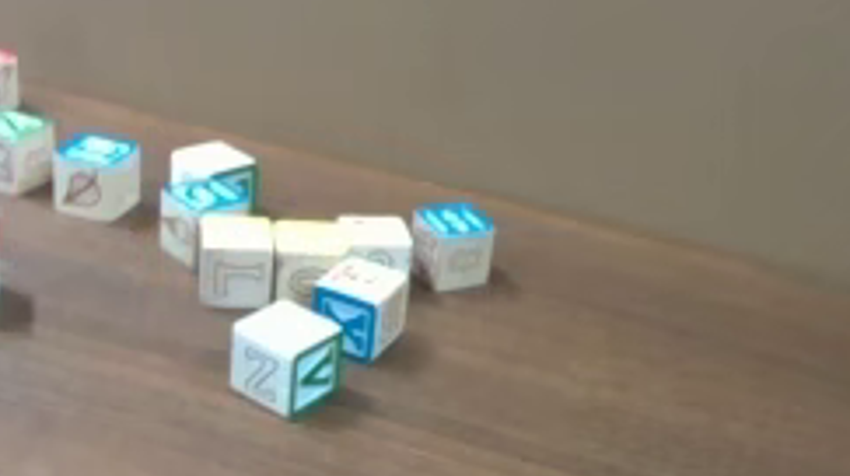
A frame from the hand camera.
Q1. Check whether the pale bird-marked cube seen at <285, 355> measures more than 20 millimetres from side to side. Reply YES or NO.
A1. YES

